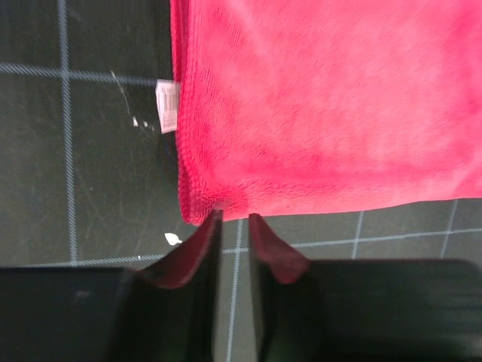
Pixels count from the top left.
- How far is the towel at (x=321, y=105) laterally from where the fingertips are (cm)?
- right by 5.5 cm
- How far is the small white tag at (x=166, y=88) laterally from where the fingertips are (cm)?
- left by 3.6 cm
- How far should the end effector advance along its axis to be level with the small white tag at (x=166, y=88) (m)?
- 0.056 m
